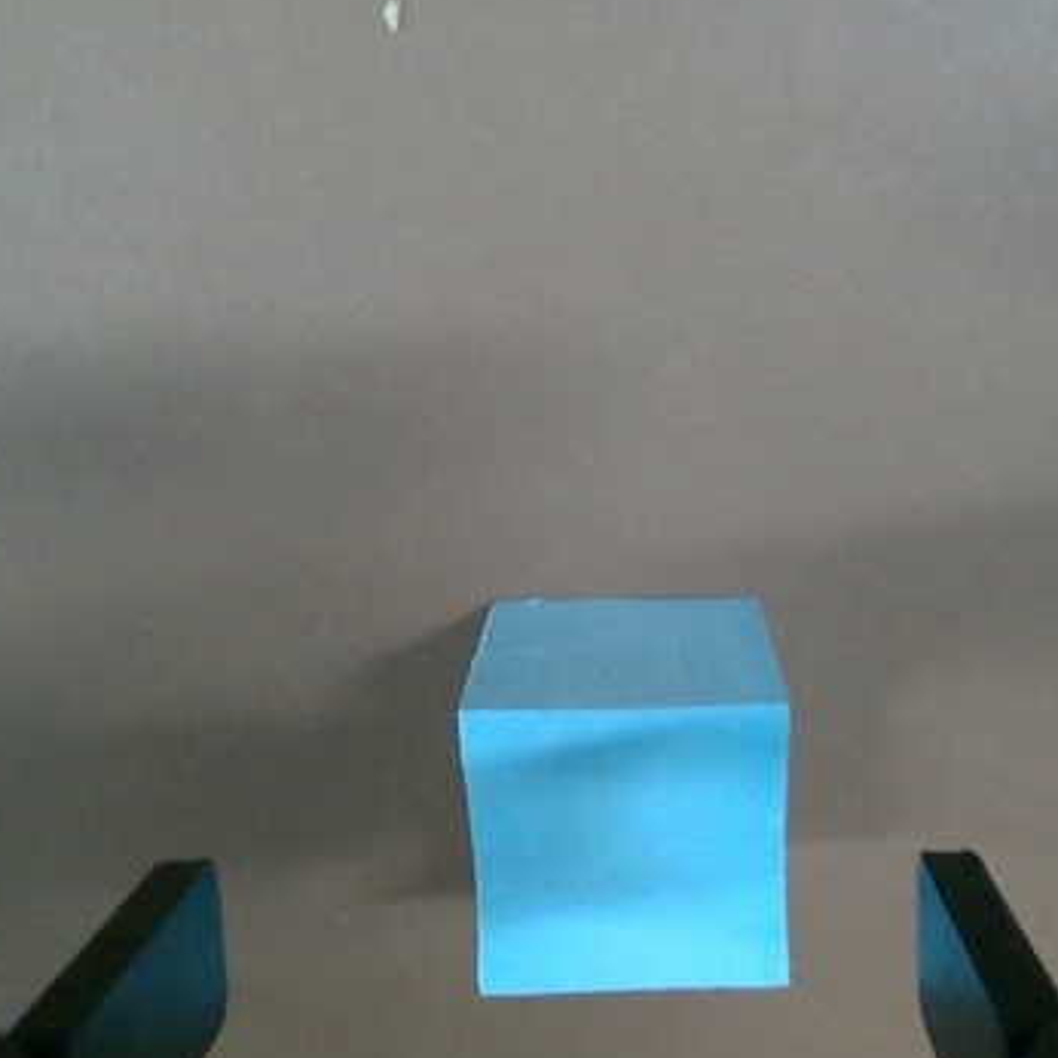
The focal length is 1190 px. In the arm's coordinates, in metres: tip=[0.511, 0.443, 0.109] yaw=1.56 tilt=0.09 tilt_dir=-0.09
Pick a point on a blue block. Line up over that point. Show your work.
Blue block: at (625, 793)
Spot straight below the gripper: (587, 734)
Gap right in the picture: about 0.007 m
Gap up in the picture: about -0.011 m
Picture right, in the arm's axes = (cos(yaw), sin(yaw)) = (cos(1.56), sin(1.56)) = (0.011, 1.000)
Picture up, in the arm's axes = (-sin(yaw), cos(yaw)) = (-1.000, 0.011)
Move = gap right * picture right + gap up * picture up = 0.007 * (0.011, 1.000) + (-0.011) * (-1.000, 0.011) = (0.011, 0.007) m
Target = tip + move = (0.511, 0.443) + (0.011, 0.007) = (0.522, 0.450) m
Distance to move = sqrt(0.011^2 + 0.007^2) = 0.013 m
Already lined up (within 0.02 m)? 0.013 < 0.02, so yes
